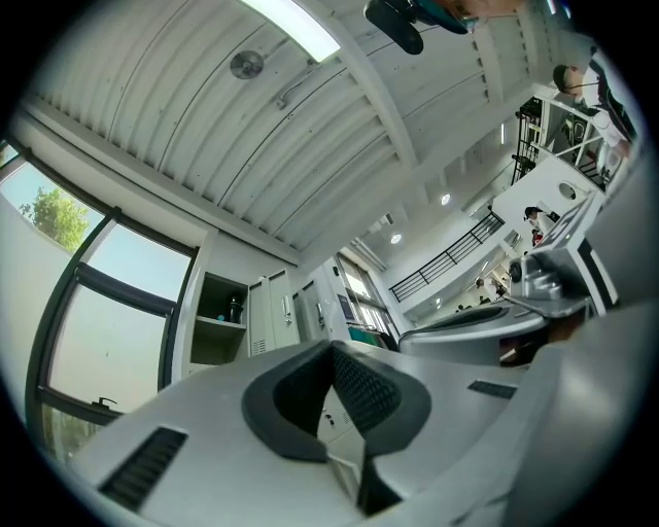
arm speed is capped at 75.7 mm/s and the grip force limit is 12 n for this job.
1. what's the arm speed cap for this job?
75.7 mm/s
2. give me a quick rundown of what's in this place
it's a bright indoor space with a white ribbed ceiling, a long strip light and big dark-framed windows on the left. there are pale storage cabinets and some shelving near the middle, and a black railing further back. a few people and some grey equipment are over on the right.
3. Depth estimate for the lockers seen at column 257, row 318, please.
The estimated depth of the lockers seen at column 257, row 318 from the camera is 0.703 m.
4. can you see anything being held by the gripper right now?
no, nothing that i can see
5. I need to know if the point at column 445, row 271 is closer than 12 m to the camera. (Y/N)
Y
6. Please estimate how far the point at column 199, row 255 lies from the lockers seen at column 257, row 318.
The direct distance between the point at column 199, row 255 and the lockers seen at column 257, row 318 works out to 0.856 m.
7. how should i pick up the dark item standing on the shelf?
grip it gently around the sides and keep it upright
